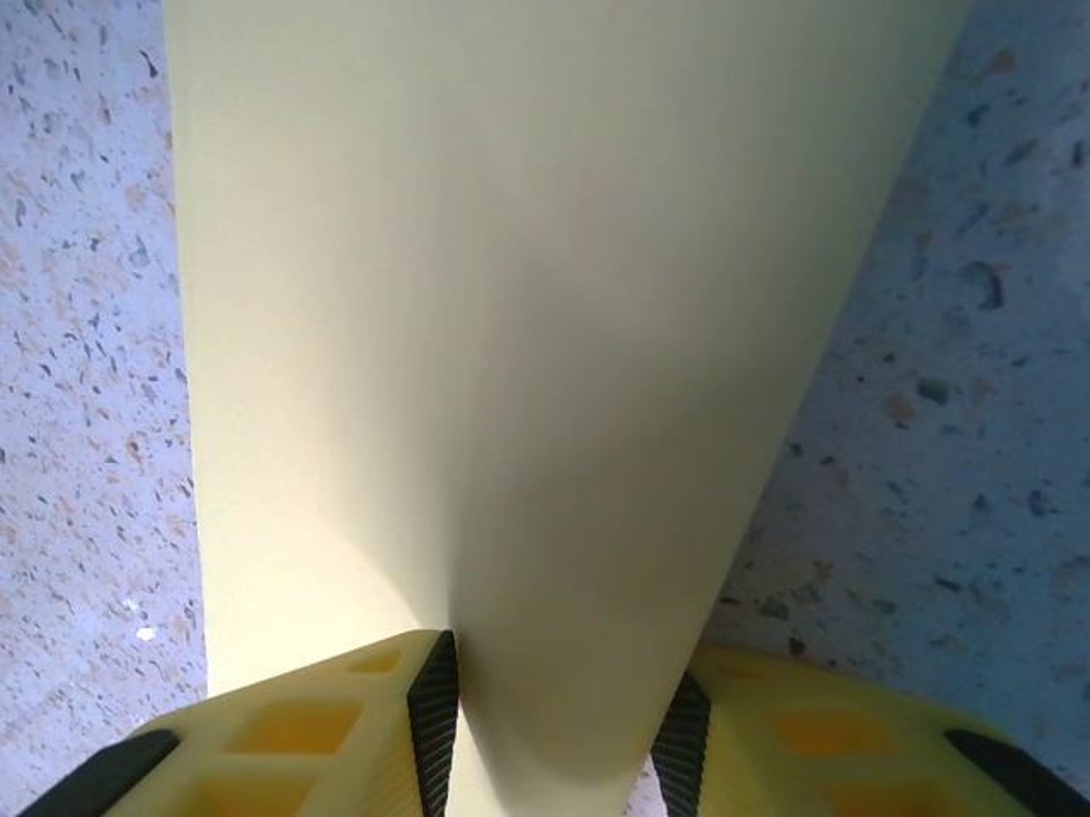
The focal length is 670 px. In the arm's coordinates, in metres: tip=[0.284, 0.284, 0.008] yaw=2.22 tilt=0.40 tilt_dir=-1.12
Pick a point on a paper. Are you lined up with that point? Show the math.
Paper: pixel (520, 256)
Spot straight below the gripper: (557, 662)
Error right in the picture ≈ -0.003 m
Error up in the picture ≈ 0.055 m
Picture right, in the arm's axes = (cos(yaw), sin(yaw)) = (cos(2.22), sin(2.22)) = (-0.605, 0.797)
Picture up, in the arm's axes = (-sin(yaw), cos(yaw)) = (-0.797, -0.605)
Move = error right × picture right + error up × picture up = -0.003 × (-0.605, 0.797) + 0.055 × (-0.797, -0.605) = (-0.042, -0.036) m
Target = tip + move = (0.284, 0.284) + (-0.042, -0.036) = (0.242, 0.248) m
Distance to move = √((-0.042)² + (-0.036)²) = 0.055 m
Lined up (within 0.02 m)? 0.055 ≥ 0.02, so no
